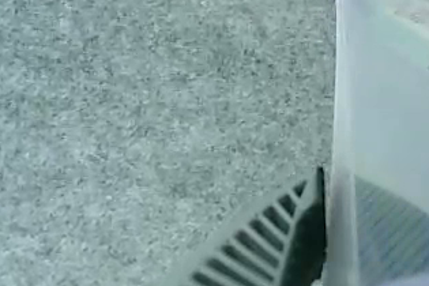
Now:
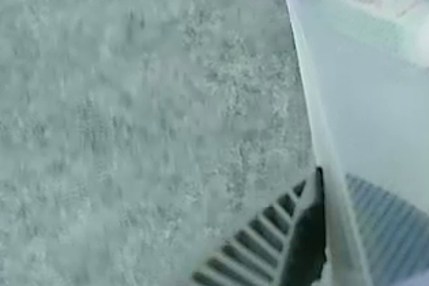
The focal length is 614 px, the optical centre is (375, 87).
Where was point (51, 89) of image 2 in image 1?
[193, 4]
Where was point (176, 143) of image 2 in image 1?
[299, 88]
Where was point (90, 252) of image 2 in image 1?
[194, 168]
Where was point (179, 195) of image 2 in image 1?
[290, 137]
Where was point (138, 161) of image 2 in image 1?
[259, 95]
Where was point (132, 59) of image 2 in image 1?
out of view
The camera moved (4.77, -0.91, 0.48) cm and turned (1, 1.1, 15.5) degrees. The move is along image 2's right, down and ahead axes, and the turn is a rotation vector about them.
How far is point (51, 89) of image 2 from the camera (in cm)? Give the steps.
In image 1: (193, 4)
Lens distortion: small
Without the rotation = (193, 4) rotated by (-1, -1.1, -15.5) degrees = (166, 68)
Parallax in x = 166 - 51 = 115 px
Pixels from centre = 166 - 375 = -209 px
Depth = (focal length * move right - pixels from centre * move ahead) / parallax = (614 * 4.77 - (-209) * 0.48) / 115 = (2928.78 - (-100.32)) / 115 = 3029.1 / 115 = 26.3 cm
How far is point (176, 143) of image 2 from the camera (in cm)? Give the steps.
In image 1: (299, 88)
Lens distortion: small
Without the rotation = (299, 88) rotated by (-1, -1.1, -15.5) degrees = (292, 121)
Parallax in x = 292 - 176 = 116 px
Pixels from centre = 292 - 375 = -83 px
Depth = (focal length * move right - pixels from centre * move ahead) / parallax = (614 * 4.77 - (-83) * 0.48) / 116 = (2928.78 - (-39.84)) / 116 = 2968.62 / 116 = 25.6 cm
